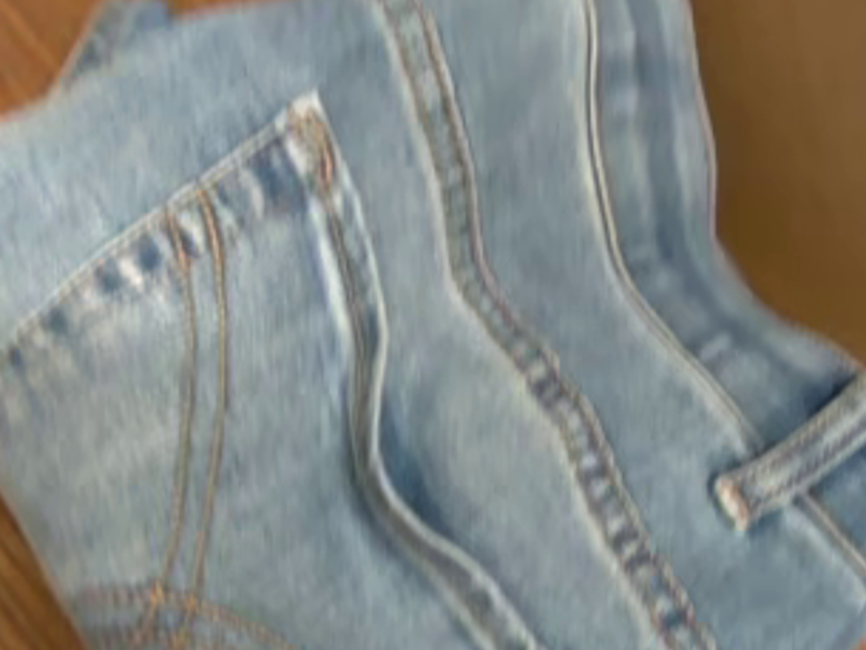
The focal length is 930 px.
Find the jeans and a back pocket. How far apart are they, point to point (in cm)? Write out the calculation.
Jeans: pixel (467, 503), depth ≈ 20.0 cm
Back pocket: pixel (279, 606), depth ≈ 18.9 cm
Offset across the image ≈ 4.5 cm
Depth offset = 20.0 − 18.9 = 1.1 cm
Total distance = √(offset across the image² + depth offset²) = √(4.5² + 1.1²) = 4.6 cm
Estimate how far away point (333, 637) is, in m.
0.19
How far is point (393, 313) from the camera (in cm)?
20.0
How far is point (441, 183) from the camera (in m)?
0.20
